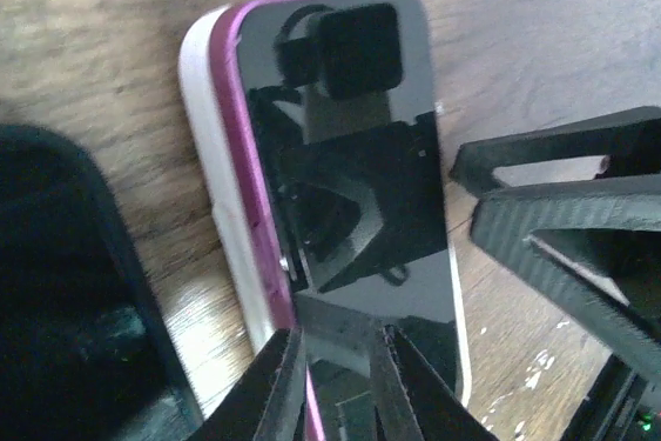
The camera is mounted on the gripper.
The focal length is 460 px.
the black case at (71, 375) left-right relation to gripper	Left
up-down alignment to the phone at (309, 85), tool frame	4.9 cm up
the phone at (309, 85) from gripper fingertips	5.7 cm
